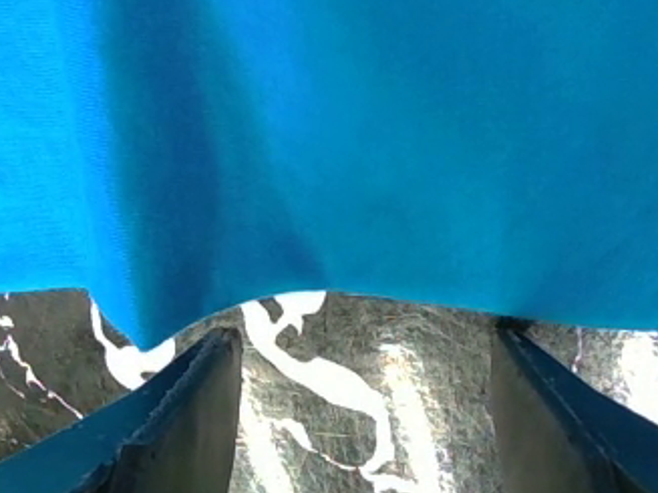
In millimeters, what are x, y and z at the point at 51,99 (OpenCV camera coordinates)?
(-48, -26, 140)

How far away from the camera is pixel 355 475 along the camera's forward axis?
0.186 metres

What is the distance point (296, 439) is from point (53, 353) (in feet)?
0.198

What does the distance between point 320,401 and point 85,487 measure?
9.8 cm

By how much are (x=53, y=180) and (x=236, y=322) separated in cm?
4.6

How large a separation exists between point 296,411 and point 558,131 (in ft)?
0.298

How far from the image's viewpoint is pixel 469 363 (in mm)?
155

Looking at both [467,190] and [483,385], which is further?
[483,385]

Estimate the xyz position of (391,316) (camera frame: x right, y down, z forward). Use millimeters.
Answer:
(12, 14, 153)

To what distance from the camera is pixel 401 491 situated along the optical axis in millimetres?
185

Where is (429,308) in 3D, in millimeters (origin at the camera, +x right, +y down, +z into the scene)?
(19, 12, 149)

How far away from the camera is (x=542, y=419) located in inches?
4.06

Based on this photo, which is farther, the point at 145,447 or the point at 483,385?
the point at 483,385

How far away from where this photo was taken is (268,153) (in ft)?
0.438

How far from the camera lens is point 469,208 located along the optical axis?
0.129 metres

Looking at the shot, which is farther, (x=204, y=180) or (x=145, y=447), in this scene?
(x=204, y=180)

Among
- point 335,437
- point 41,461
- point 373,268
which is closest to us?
point 41,461

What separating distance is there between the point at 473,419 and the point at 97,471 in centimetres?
9.8

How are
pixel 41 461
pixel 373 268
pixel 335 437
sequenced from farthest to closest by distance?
pixel 335 437
pixel 373 268
pixel 41 461

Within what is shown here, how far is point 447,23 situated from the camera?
0.113m

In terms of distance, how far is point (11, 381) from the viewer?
0.652ft

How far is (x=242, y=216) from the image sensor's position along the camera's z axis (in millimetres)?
140
